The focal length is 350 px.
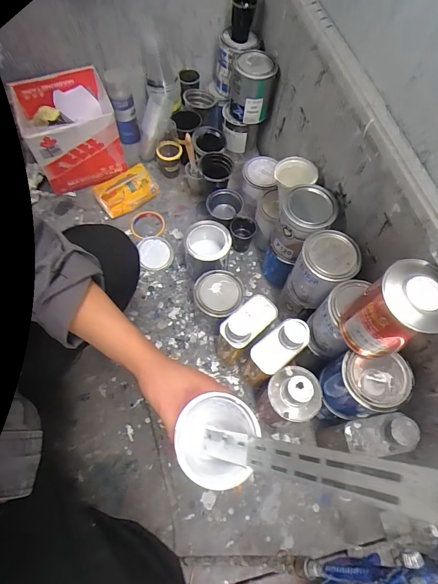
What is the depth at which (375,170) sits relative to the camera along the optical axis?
571 mm

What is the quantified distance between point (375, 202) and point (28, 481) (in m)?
0.631

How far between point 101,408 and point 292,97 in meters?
0.852

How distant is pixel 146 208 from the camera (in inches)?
40.98

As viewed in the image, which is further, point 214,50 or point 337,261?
point 214,50

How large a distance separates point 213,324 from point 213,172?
1.353 feet

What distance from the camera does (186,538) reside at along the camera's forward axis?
0.663 metres

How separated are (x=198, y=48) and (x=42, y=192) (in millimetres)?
602

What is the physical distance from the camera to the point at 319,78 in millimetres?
703

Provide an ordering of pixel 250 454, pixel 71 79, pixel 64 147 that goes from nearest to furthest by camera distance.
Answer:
1. pixel 250 454
2. pixel 64 147
3. pixel 71 79

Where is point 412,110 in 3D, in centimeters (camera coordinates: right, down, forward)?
(26.7, -25.1, 48.2)

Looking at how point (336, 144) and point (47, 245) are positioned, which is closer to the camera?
point (47, 245)

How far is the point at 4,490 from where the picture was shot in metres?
0.316

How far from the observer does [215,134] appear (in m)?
0.976

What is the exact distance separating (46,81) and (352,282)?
3.326 ft

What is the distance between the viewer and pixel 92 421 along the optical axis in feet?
2.454

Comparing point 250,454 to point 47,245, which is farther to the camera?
point 47,245

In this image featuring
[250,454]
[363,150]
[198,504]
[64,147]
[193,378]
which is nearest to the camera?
[250,454]

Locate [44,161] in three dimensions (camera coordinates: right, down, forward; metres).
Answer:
(-0.464, -0.345, 0.914)

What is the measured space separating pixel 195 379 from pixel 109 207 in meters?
0.718

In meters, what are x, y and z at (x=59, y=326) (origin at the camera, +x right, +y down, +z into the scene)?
(-0.198, 0.043, 0.429)

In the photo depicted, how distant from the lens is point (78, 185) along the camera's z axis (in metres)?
0.996

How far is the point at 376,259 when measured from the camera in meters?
0.632
